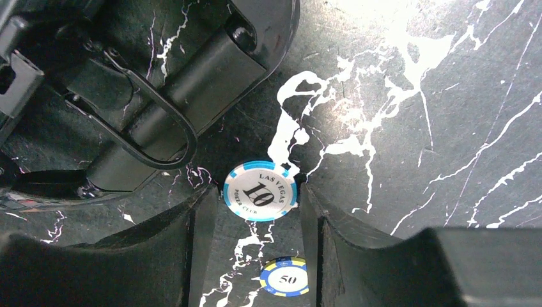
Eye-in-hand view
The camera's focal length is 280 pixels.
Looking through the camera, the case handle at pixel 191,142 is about 10.5 cm away.
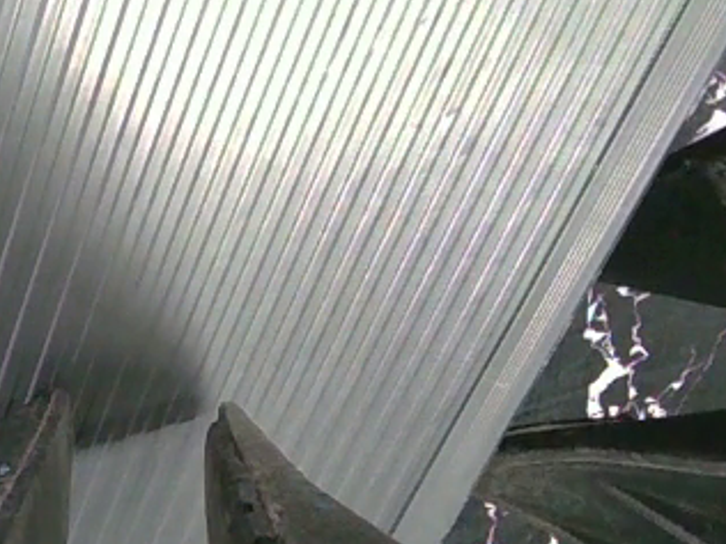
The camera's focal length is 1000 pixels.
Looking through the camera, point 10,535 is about 8.7 cm away.
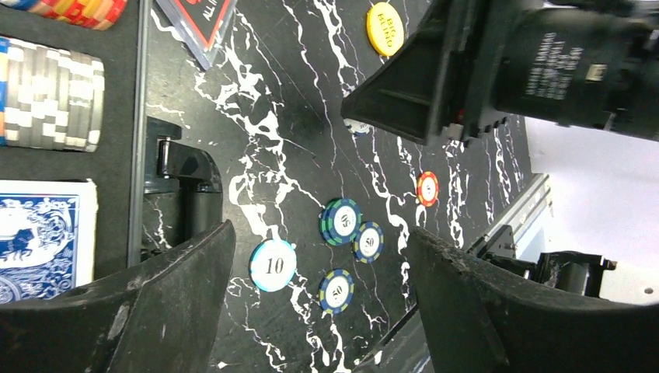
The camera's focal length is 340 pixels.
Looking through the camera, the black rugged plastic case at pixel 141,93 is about 15.1 cm away.
